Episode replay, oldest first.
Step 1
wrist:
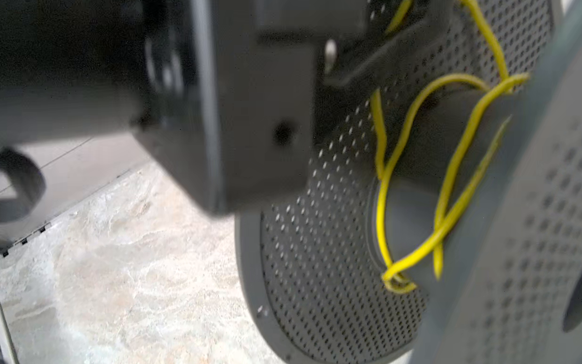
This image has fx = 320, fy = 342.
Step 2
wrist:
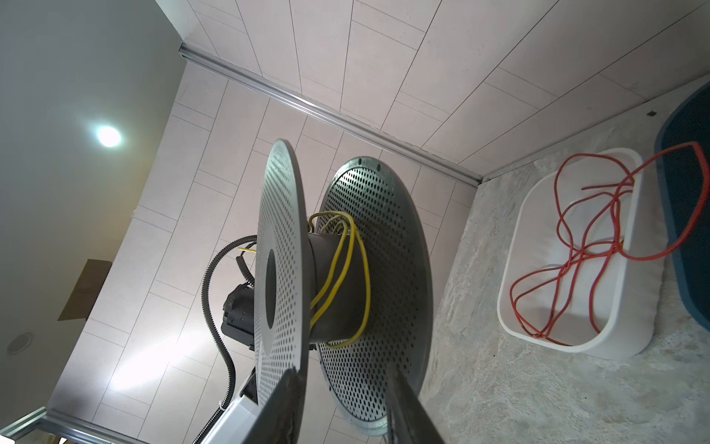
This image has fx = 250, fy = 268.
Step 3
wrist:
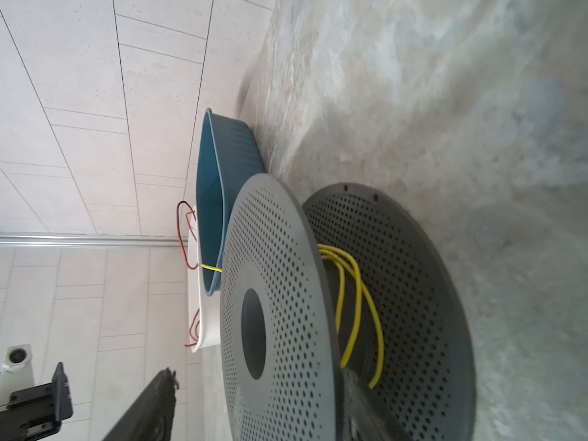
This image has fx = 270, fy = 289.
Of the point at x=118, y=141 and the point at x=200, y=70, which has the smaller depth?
The point at x=200, y=70, it seems.
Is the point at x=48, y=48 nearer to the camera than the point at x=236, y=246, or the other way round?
The point at x=236, y=246 is closer.
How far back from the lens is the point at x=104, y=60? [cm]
Approximately 37.8 centimetres.
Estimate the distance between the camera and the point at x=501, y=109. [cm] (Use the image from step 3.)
Roughly 12.1 centimetres from the viewpoint.
